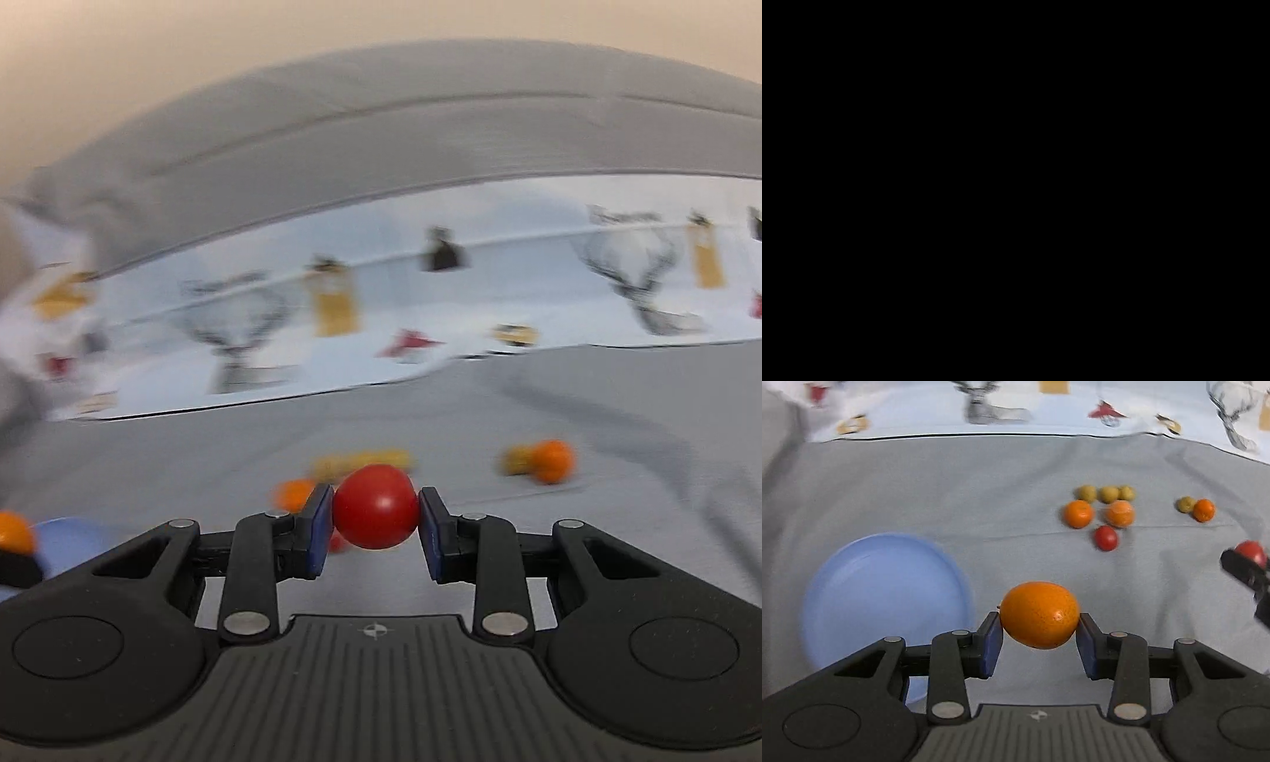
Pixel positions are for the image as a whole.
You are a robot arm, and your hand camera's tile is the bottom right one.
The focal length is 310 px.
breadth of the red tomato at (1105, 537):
3.4 centimetres
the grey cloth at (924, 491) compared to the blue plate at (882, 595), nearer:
the blue plate
